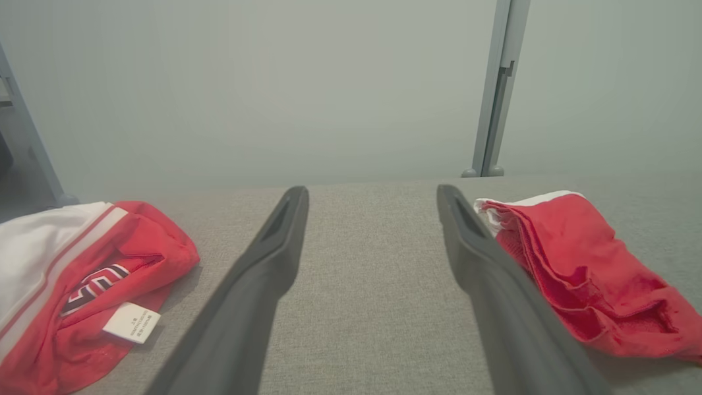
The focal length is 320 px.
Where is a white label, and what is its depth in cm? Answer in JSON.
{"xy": [130, 324], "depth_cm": 24.1}
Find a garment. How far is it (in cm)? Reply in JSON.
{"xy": [625, 313], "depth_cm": 21.5}
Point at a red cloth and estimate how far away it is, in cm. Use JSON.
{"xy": [63, 354], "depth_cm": 21.3}
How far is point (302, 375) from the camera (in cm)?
22.7
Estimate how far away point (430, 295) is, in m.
0.29
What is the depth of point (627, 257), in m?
0.26
